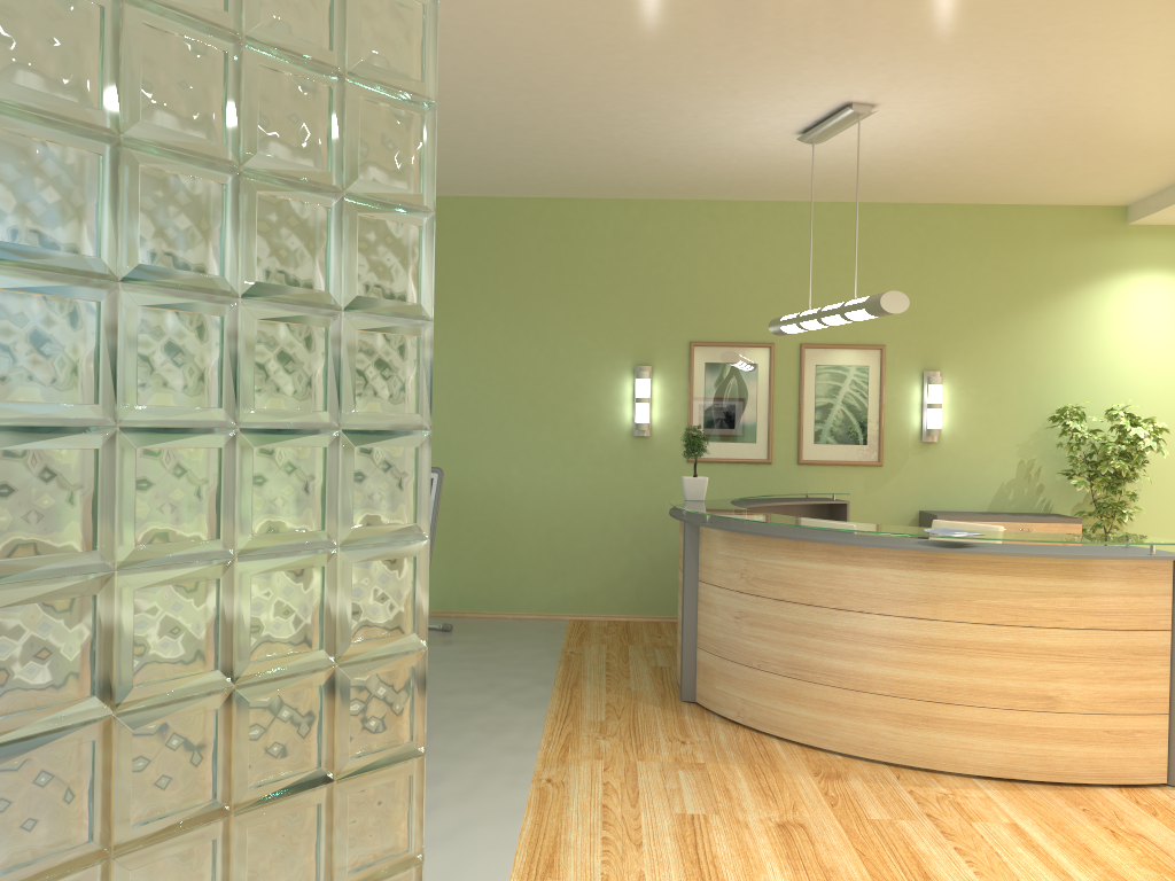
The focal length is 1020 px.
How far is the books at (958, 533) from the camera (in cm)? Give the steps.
Opposite edges: (928, 532), (981, 534)
Physical span ≈ 25.3 cm
Span in the image = √((981 − 928)² + (534 − 532)²) = 53 px
Depth = focal length × physical span / span in the image = 1020 × 25.3 / 53 = 486.9 cm
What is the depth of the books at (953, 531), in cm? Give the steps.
Opposite edges: (928, 531), (977, 533)
Physical span ≈ 24.2 cm
Span in the image = √((977 − 928)² + (533 − 531)²) = 49 px
Depth = focal length × physical span / span in the image = 1020 × 24.2 / 49 = 503.8 cm
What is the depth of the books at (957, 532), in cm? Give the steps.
Opposite edges: (937, 528), (982, 535)
Physical span ≈ 22.1 cm
Span in the image = √((982 − 937)² + (535 − 528)²) = 46 px
Depth = focal length × physical span / span in the image = 1020 × 22.1 / 46 = 490.0 cm
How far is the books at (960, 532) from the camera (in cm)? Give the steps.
Opposite edges: (939, 531), (980, 533)
Physical span ≈ 19.6 cm
Span in the image = √((980 − 939)² + (533 − 531)²) = 41 px
Depth = focal length × physical span / span in the image = 1020 × 19.6 / 41 = 487.6 cm
